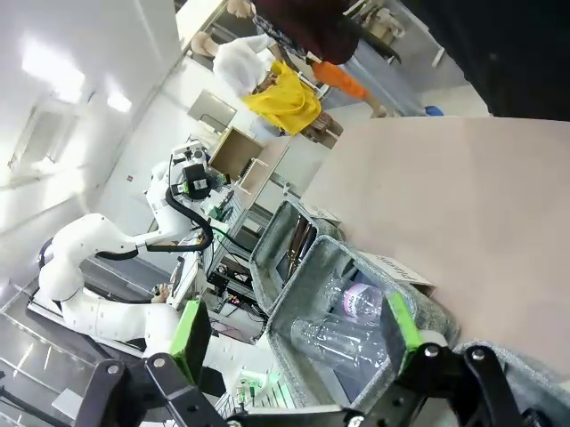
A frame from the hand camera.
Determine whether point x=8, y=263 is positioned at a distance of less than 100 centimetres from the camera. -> no
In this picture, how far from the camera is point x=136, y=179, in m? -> About 4.865 metres from the camera.
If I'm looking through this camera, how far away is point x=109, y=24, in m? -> 2.155 metres, roughly.
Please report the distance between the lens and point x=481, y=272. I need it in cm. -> I'd estimate 36.3 centimetres.
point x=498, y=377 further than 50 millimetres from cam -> yes
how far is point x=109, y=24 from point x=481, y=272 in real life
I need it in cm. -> ~309.3 centimetres
